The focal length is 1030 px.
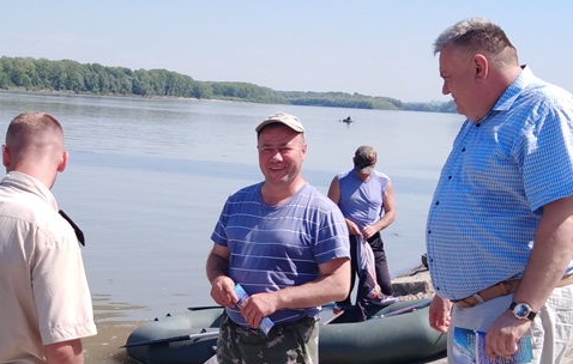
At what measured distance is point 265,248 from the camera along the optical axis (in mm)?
3913

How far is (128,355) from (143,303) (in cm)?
292

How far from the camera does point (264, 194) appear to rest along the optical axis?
13.2 feet

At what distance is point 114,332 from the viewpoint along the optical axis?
10709 millimetres

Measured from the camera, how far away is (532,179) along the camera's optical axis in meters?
3.05

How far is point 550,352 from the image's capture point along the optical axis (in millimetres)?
3172

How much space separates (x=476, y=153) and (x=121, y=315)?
8885mm

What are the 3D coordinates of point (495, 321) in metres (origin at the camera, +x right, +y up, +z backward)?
(0.60, -0.41, -3.04)

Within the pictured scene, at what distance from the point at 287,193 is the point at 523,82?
108 cm

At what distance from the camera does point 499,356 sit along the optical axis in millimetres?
3023

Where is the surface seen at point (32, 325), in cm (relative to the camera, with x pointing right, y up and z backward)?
(-80, -45, -320)

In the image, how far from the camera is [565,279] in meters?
3.21

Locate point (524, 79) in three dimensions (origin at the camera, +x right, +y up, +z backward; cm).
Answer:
(72, 31, -325)

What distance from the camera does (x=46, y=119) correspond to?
3.41 meters

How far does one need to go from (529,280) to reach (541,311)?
0.64 ft

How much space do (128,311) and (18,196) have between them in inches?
347

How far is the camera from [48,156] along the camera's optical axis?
3.36 m

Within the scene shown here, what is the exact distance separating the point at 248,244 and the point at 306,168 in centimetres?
3194
